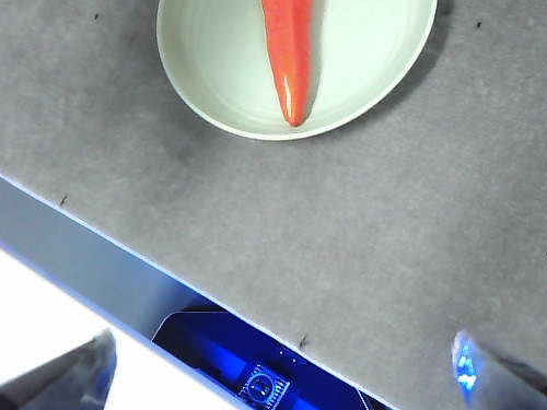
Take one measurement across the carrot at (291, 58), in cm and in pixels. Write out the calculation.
Real size ≈ 2.8 cm
Edge pixels: (269, 58), (310, 58)
Apparent size = 310 - 269 = 41 px
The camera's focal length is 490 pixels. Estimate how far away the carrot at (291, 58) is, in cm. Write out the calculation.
Depth = focal length · real size / apparent size = 490 · 2.8 / 41 = 33.5 cm
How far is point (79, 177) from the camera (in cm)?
38.5
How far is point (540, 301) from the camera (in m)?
0.30
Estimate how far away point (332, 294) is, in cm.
32.8
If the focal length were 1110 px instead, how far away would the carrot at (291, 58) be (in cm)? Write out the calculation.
Depth = focal length · real size / apparent size = 1110 · 2.8 / 41 = 75.8 cm
